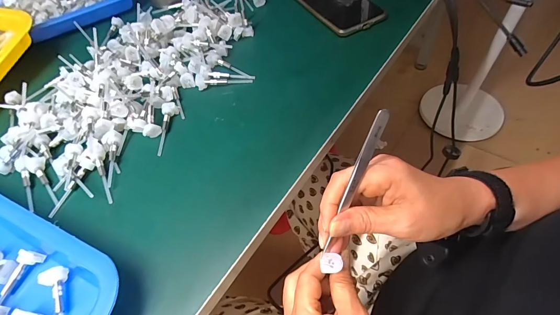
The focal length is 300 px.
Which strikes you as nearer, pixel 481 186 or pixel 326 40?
pixel 481 186

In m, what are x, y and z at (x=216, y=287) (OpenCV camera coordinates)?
(-0.050, 0.103, 0.241)

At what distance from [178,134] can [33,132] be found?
6.09 inches

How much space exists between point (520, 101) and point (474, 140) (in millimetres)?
289

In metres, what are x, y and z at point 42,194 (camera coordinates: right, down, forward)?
(-0.243, 0.038, 0.311)

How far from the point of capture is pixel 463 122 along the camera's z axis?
110.9 cm

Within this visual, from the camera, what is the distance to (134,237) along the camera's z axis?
27.3cm

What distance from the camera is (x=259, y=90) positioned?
0.373m

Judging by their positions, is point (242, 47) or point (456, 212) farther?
point (242, 47)

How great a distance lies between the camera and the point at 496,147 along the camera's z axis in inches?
42.97

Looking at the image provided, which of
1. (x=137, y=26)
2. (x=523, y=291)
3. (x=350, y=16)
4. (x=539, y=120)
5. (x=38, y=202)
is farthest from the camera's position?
(x=539, y=120)

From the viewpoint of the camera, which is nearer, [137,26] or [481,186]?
[481,186]

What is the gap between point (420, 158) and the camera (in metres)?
1.124

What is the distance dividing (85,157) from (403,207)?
1.029ft

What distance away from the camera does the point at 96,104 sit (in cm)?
34.8

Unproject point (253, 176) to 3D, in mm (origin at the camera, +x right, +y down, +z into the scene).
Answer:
(-26, 19, 305)

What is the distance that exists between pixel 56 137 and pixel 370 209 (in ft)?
1.141

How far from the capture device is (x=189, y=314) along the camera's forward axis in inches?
9.09

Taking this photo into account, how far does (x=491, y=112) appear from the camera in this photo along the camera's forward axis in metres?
1.141

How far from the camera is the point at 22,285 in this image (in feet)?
0.837

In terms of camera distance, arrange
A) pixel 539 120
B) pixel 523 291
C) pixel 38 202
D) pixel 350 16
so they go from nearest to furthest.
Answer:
pixel 523 291
pixel 38 202
pixel 350 16
pixel 539 120

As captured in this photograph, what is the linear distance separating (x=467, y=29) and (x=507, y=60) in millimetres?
278

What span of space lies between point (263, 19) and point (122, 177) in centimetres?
30.8
